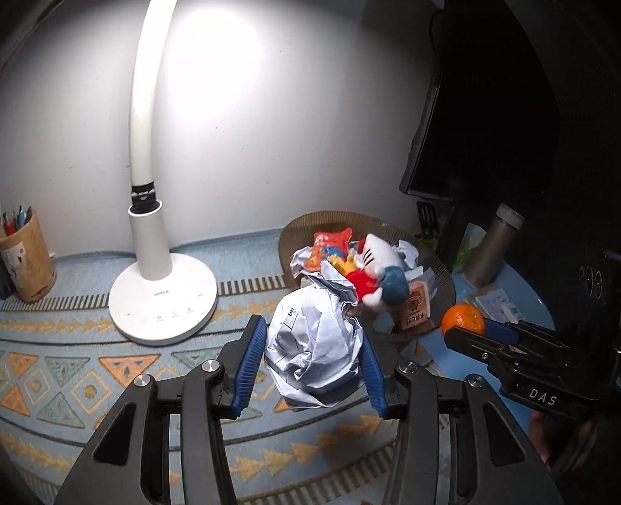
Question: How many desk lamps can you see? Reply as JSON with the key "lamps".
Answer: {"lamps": 1}

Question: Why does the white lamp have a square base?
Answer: The lamp's base is actually round, not square.

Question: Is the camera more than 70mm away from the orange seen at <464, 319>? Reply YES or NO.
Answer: YES.

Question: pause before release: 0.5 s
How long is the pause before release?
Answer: The pause before release is 0.5 s.

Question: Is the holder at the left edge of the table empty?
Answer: No, there are pens or similar items sticking out of it.

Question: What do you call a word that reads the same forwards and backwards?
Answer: It is called a palindrome.

